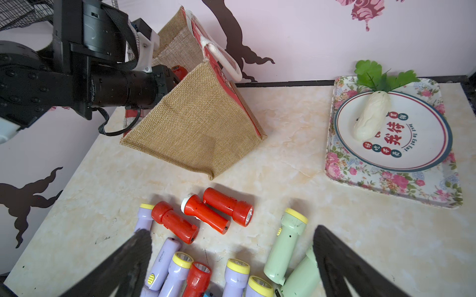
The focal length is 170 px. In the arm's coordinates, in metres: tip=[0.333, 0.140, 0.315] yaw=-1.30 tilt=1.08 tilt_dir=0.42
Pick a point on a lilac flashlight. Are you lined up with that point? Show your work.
Lilac flashlight: pixel (237, 270)
Where the gripper would land if it went straight down: (271, 255)
Gap right in the picture ≈ -0.064 m
Gap up in the picture ≈ -0.023 m
Picture right, in the arm's axes = (cos(yaw), sin(yaw)) = (cos(-1.30), sin(-1.30)) = (0.267, -0.964)
Picture up, in the arm's axes = (-sin(yaw), cos(yaw)) = (0.964, 0.267)
Move = gap right × picture right + gap up × picture up = -0.064 × (0.267, -0.964) + (-0.023) × (0.964, 0.267) = (-0.039, 0.056) m
New position = tip + move = (0.333, 0.140) + (-0.039, 0.056) = (0.294, 0.196) m
Distance to move = √((-0.039)² + 0.056²) = 0.068 m
Lined up (within 0.02 m)? 0.068 ≥ 0.02, so no
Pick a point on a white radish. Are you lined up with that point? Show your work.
White radish: pixel (369, 124)
Where the gripper would land if it went straight down: (271, 255)
Gap right in the picture ≈ 0.240 m
Gap up in the picture ≈ 0.223 m
Picture right, in the arm's axes = (cos(yaw), sin(yaw)) = (cos(-1.30), sin(-1.30)) = (0.267, -0.964)
Picture up, in the arm's axes = (-sin(yaw), cos(yaw)) = (0.964, 0.267)
Move = gap right × picture right + gap up × picture up = 0.240 × (0.267, -0.964) + 0.223 × (0.964, 0.267) = (0.279, -0.172) m
New position = tip + move = (0.333, 0.140) + (0.279, -0.172) = (0.612, -0.032) m
Distance to move = √(0.279² + (-0.172)²) = 0.328 m
Lined up (within 0.02 m)? 0.328 ≥ 0.02, so no
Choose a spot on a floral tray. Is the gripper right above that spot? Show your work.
Floral tray: pixel (415, 183)
Where the gripper would land if it went straight down: (271, 255)
Gap right in the picture ≈ 0.296 m
Gap up in the picture ≈ 0.113 m
Picture right, in the arm's axes = (cos(yaw), sin(yaw)) = (cos(-1.30), sin(-1.30)) = (0.267, -0.964)
Picture up, in the arm's axes = (-sin(yaw), cos(yaw)) = (0.964, 0.267)
Move = gap right × picture right + gap up × picture up = 0.296 × (0.267, -0.964) + 0.113 × (0.964, 0.267) = (0.188, -0.255) m
New position = tip + move = (0.333, 0.140) + (0.188, -0.255) = (0.521, -0.115) m
Distance to move = √(0.188² + (-0.255)²) = 0.317 m
Lined up (within 0.02 m)? 0.317 ≥ 0.02, so no
